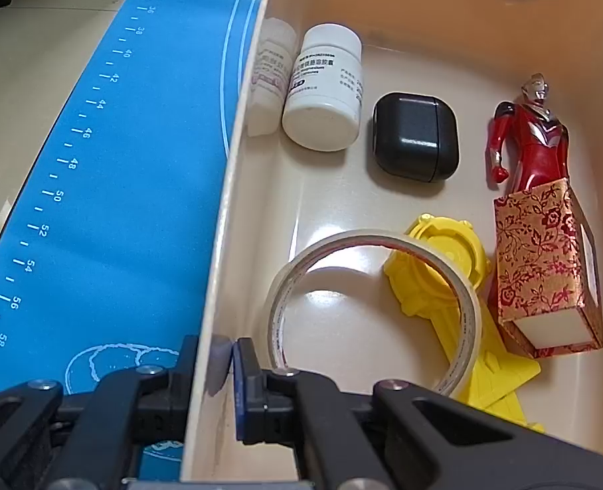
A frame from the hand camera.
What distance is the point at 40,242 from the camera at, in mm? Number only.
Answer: 221
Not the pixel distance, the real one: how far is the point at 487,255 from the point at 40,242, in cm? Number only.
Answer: 22.7
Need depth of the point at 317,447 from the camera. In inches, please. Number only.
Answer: 2.8
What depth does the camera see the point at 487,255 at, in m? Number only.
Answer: 0.245
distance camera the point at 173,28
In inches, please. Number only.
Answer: 11.0
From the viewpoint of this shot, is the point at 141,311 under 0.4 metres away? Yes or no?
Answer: Yes.
